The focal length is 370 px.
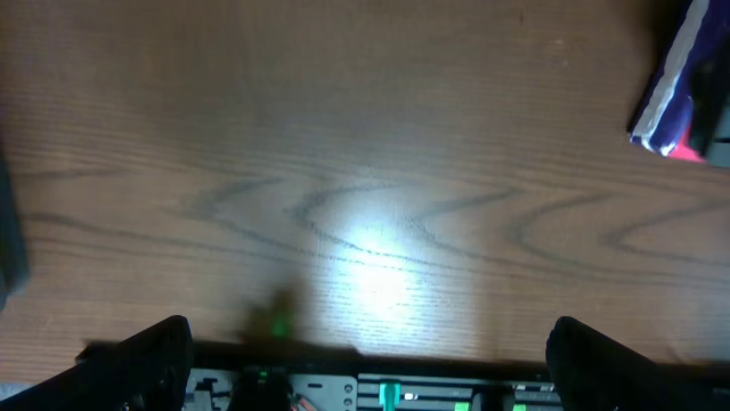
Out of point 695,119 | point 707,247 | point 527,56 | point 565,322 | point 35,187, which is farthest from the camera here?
point 707,247

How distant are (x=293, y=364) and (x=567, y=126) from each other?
0.359 meters

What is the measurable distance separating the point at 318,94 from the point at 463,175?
0.148 metres

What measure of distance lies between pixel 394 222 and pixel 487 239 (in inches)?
3.70

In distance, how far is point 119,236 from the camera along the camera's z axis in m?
0.357

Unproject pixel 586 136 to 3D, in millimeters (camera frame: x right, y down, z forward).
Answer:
(196, -63, 329)

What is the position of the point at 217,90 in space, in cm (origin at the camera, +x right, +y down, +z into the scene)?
(-12.7, -9.8, 31.3)

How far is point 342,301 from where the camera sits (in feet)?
1.263

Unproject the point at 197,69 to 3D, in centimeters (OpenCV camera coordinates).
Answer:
(-14.1, -11.4, 30.7)

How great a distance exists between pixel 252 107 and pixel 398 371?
12.19 inches

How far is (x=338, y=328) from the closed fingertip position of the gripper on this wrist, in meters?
0.317

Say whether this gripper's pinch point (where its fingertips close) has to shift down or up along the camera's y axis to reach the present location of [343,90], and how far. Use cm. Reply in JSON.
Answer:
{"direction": "up", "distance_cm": 13.2}

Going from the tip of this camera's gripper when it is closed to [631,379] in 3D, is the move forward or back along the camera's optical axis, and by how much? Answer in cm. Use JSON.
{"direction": "back", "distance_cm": 3.0}

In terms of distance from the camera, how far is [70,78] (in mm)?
308

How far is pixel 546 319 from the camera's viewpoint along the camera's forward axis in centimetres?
39.5

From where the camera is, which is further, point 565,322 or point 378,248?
point 378,248

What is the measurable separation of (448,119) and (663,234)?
0.813 feet

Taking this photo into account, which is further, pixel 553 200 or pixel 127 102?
pixel 553 200

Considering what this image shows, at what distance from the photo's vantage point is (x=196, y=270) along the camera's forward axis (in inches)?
14.59

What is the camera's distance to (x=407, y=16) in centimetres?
29.5

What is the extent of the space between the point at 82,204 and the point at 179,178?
100 mm

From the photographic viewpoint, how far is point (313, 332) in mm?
398

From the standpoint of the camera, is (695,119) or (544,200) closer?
(695,119)

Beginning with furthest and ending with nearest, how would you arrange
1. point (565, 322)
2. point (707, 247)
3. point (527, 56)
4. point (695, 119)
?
point (707, 247)
point (527, 56)
point (695, 119)
point (565, 322)

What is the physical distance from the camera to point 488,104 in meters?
0.319

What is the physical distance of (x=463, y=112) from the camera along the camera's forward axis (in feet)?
1.053

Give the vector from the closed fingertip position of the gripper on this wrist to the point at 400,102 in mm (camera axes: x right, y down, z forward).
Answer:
(30, -123, 222)
